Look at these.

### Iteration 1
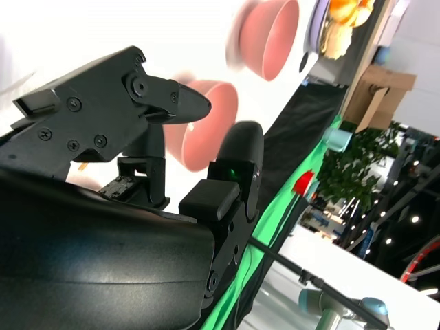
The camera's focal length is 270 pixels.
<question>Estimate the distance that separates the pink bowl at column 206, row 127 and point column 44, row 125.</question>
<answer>0.328 m</answer>
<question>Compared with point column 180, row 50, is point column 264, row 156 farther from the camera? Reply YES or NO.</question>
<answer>YES</answer>
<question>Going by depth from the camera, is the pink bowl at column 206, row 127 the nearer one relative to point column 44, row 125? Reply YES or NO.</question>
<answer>NO</answer>

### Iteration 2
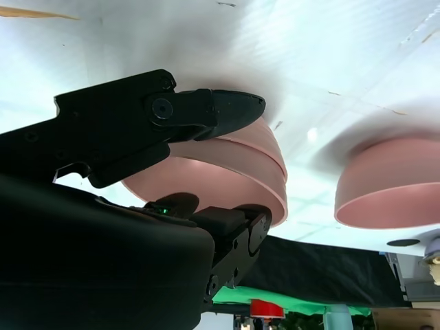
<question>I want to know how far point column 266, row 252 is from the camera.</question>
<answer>0.789 m</answer>
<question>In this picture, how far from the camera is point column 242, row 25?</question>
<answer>0.152 m</answer>
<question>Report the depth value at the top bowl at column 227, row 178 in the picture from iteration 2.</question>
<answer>0.231 m</answer>
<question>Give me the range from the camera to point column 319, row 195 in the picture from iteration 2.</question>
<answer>0.360 m</answer>
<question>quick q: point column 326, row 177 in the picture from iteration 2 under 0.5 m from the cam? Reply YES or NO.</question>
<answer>YES</answer>
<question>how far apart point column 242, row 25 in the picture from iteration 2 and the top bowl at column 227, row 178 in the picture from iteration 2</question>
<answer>0.120 m</answer>
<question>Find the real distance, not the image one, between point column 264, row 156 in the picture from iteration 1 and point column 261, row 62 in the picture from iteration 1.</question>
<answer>0.619 m</answer>
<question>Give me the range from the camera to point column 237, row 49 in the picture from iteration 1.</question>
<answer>0.416 m</answer>
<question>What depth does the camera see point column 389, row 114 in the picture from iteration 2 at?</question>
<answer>0.213 m</answer>
